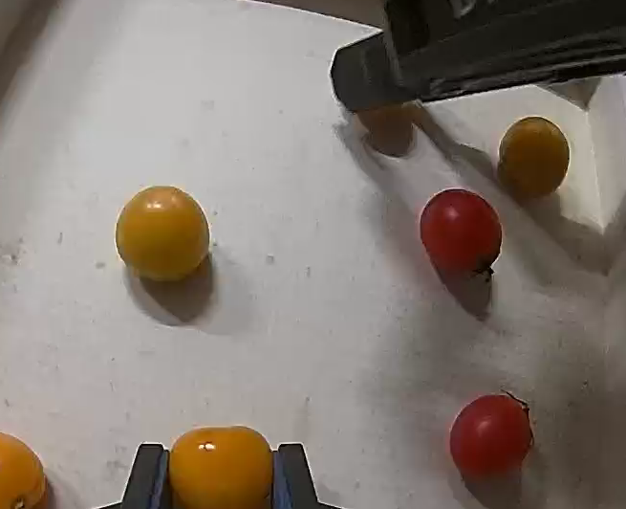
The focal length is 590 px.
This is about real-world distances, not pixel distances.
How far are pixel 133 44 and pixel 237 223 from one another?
71 mm

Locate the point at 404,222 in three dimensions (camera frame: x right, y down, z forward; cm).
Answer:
(2.6, -0.9, 16.3)

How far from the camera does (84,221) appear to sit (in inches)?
5.63

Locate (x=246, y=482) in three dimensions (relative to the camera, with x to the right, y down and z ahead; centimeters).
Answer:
(-1.2, 4.4, 10.7)

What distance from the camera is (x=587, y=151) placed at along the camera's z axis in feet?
0.64

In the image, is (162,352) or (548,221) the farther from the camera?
(548,221)

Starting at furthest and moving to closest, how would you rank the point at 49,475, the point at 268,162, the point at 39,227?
the point at 268,162 → the point at 39,227 → the point at 49,475

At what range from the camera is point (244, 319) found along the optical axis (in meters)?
0.14

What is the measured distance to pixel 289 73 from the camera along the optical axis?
0.18 meters

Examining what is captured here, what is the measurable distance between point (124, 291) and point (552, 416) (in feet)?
0.39

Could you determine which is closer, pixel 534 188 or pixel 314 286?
pixel 314 286

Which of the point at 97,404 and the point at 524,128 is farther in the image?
the point at 524,128

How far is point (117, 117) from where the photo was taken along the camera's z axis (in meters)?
0.16

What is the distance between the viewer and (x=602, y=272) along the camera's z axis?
0.17 metres

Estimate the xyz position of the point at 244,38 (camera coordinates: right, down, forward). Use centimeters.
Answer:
(-2.0, -7.0, 18.0)

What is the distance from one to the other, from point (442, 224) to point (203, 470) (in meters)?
0.08

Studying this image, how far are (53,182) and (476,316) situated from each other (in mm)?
120

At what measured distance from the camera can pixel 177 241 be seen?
12.8 centimetres

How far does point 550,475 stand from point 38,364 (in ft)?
0.44

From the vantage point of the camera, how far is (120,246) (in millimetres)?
128

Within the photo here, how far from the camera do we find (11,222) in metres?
0.14

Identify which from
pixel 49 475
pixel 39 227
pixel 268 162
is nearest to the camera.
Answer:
pixel 49 475

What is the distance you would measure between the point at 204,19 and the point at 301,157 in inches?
2.40
